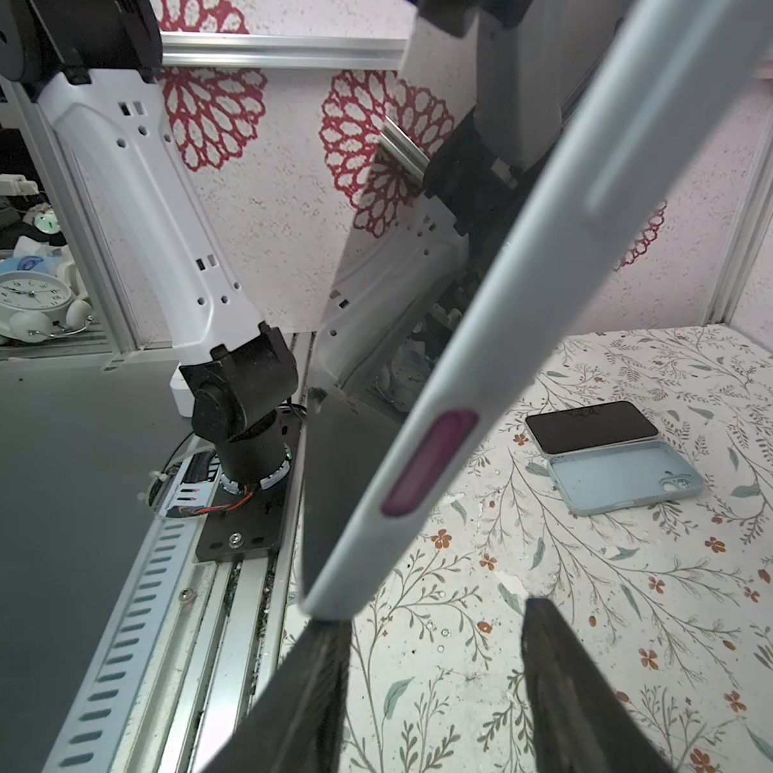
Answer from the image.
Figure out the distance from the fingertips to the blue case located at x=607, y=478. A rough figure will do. 41 cm
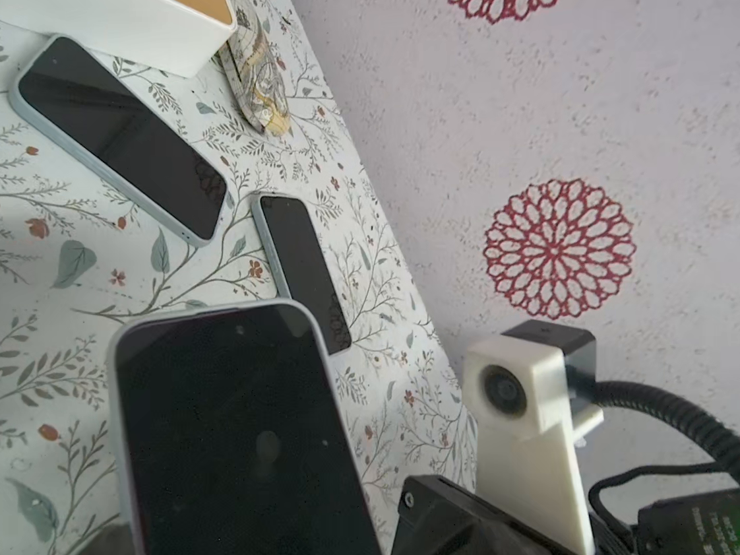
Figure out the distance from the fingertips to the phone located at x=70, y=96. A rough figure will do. 29 cm
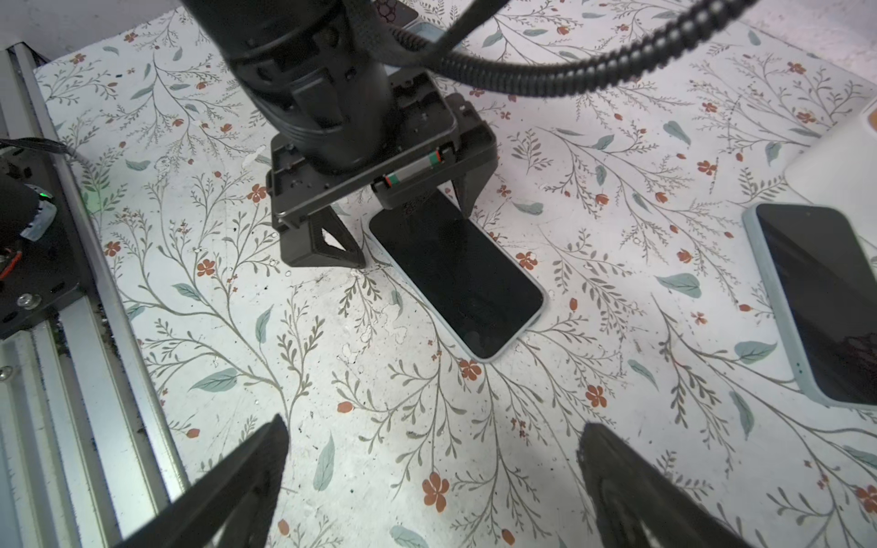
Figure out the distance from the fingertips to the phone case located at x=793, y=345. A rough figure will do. 28 cm
